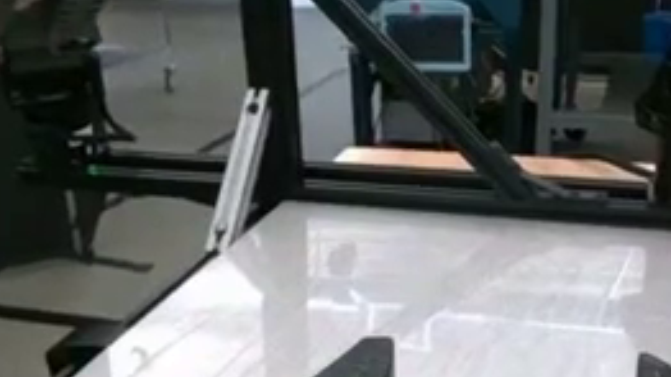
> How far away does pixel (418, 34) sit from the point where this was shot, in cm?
252.0 cm.
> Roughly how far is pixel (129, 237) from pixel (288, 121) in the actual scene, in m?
2.161 m.
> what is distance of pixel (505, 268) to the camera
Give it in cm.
58.7 cm.
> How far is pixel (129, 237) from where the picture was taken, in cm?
278.1 cm.
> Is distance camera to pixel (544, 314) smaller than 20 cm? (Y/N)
N.
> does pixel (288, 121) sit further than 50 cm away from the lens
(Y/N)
Y.
